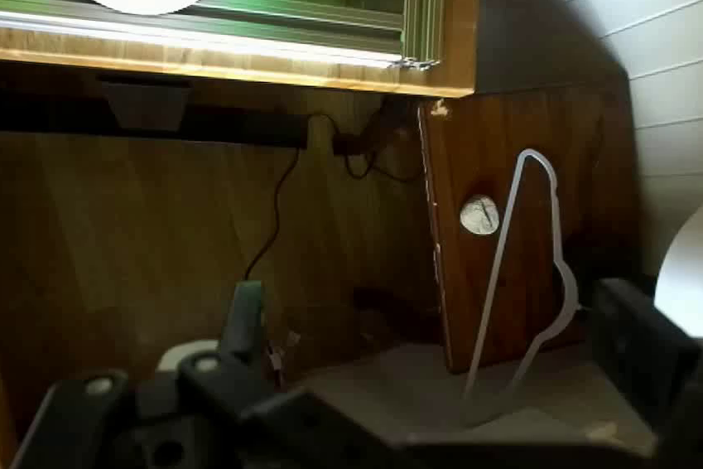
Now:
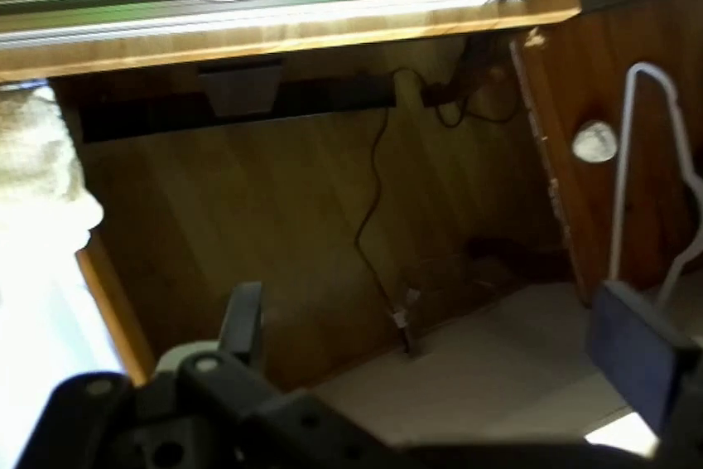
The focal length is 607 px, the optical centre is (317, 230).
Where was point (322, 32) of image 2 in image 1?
[225, 64]
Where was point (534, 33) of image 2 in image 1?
[440, 104]
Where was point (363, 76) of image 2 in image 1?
[279, 114]
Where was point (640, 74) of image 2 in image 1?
[528, 160]
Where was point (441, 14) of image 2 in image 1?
[345, 69]
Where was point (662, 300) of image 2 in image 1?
[520, 373]
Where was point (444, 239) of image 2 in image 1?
[333, 285]
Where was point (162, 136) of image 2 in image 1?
[60, 136]
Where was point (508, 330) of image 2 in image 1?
[381, 384]
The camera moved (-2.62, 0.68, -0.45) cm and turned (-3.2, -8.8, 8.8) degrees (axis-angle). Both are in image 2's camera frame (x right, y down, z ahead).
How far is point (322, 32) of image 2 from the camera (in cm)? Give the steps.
Same point in image 1: (225, 64)
Lens distortion: small
Corrected for the turn = (225, 64) rotated by (3.2, 8.8, -8.8) degrees = (291, 39)
Parallax in x = 291 − 322 = -31 px
Pixels from centre = 291 − 317 = -26 px
Depth = (focal length × move right − pixels from centre × move ahead) / parallax = (607 × (-2.62) − (-26) × (-0.45)) / (-31) = (-1590.34 − 11.7) / (-31) = -1602.04 / (-31) = 51.7 cm
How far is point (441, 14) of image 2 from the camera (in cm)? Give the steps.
Same point in image 1: (345, 69)
Lens distortion: small
Corrected for the turn = (345, 69) rotated by (3.2, 8.8, -8.8) degrees = (412, 19)
Parallax in x = 412 − 441 = -29 px
Pixels from centre = 412 − 317 = 95 px
Depth = (focal length × move right − pixels from centre × move ahead) / parallax = (607 × (-2.62) − 95 × (-0.45)) / (-29) = (-1590.34 − (-42.75)) / (-29) = -1547.59 / (-29) = 53.4 cm
